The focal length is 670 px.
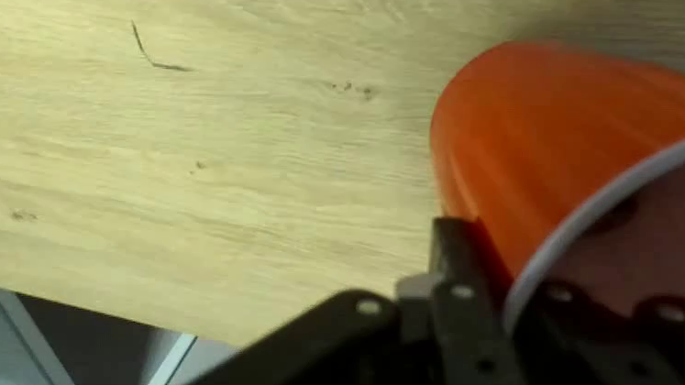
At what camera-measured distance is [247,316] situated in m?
0.508

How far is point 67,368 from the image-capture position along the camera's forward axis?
2.689 ft

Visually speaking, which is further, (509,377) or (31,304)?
(31,304)

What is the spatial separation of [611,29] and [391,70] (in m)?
0.099

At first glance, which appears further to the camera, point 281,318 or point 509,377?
point 281,318

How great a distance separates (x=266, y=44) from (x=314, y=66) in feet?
0.088

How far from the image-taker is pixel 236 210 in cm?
43.3

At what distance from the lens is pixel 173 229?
471 mm

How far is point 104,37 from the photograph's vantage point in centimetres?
37.7

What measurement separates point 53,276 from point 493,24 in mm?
450

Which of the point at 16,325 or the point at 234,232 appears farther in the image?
the point at 16,325

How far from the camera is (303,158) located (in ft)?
1.252

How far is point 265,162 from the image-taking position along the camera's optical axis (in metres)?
0.395

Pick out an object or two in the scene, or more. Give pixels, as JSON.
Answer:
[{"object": "red cup", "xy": [561, 122]}]

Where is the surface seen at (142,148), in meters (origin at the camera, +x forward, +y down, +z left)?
(0.426, -0.028, 0.127)

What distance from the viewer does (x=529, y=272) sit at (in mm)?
125

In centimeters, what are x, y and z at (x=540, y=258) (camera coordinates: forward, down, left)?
(12.4, 1.2, -3.6)

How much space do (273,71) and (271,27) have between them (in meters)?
0.025
